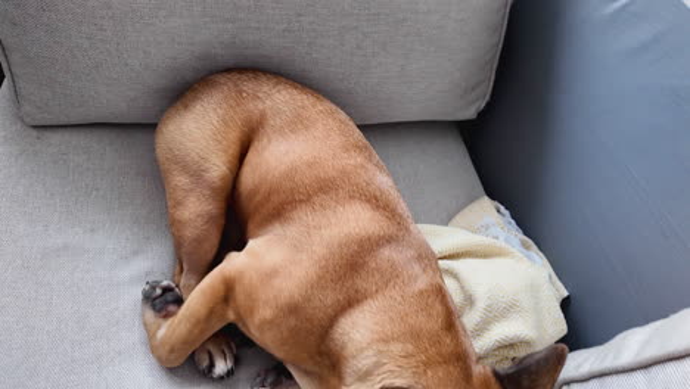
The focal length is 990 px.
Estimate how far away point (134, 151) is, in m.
1.332
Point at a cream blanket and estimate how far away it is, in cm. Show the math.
Location: (499, 283)
Opposite edges: (460, 212), (535, 349)
Apparent size = sqrt((535 - 460)^2 + (349 - 212)^2) = 156 px
Real size: about 20.0 cm
Depth = focal length * real size / apparent size = 990 * 20.0 / 156 = 126.9 cm
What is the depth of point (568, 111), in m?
1.361
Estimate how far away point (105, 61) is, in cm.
124.6
